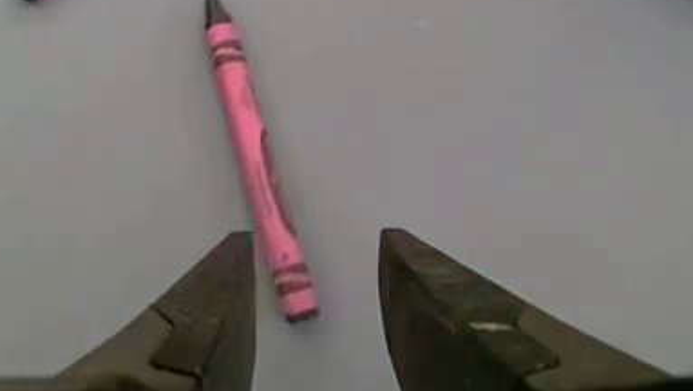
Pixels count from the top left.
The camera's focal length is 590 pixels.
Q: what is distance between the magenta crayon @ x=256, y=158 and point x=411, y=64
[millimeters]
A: 54
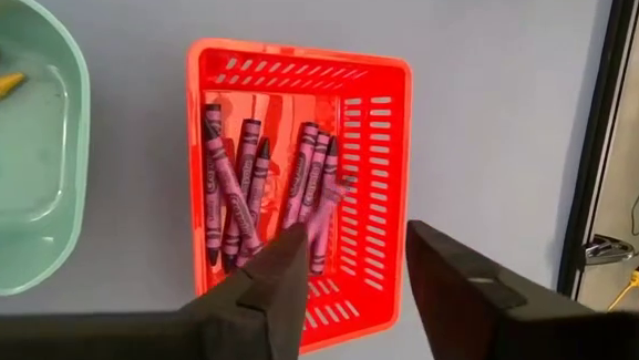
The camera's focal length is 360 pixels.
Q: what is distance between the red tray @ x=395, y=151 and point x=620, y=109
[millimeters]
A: 313
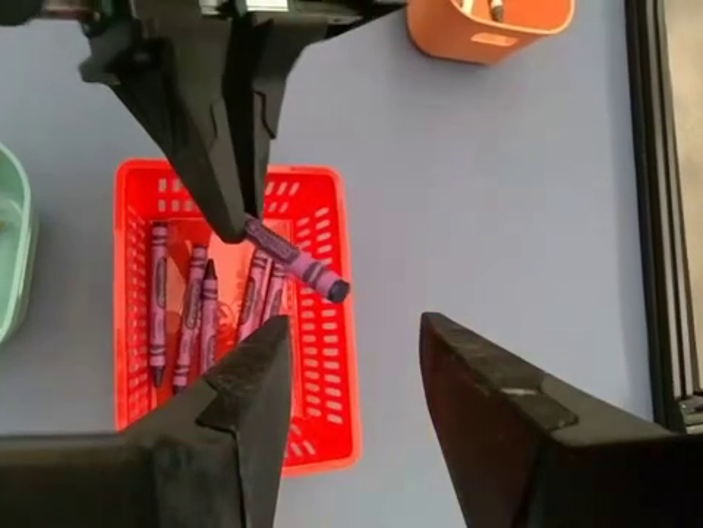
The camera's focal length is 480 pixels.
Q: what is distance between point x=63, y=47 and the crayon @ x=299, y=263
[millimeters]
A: 220
